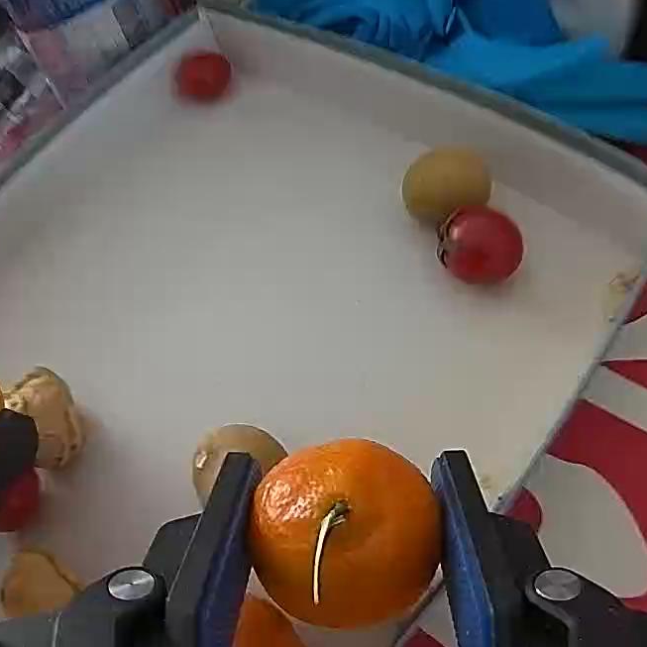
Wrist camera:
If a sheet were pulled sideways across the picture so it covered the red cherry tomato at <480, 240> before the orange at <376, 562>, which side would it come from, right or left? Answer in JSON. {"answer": "right"}
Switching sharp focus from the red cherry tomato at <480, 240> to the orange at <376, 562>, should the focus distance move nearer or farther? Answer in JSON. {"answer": "nearer"}
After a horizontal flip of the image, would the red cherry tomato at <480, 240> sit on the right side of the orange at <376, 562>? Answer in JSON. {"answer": "no"}
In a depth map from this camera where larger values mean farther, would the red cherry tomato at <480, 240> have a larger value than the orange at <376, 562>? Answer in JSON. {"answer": "yes"}
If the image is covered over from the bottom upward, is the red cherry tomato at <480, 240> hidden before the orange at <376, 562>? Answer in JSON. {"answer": "no"}
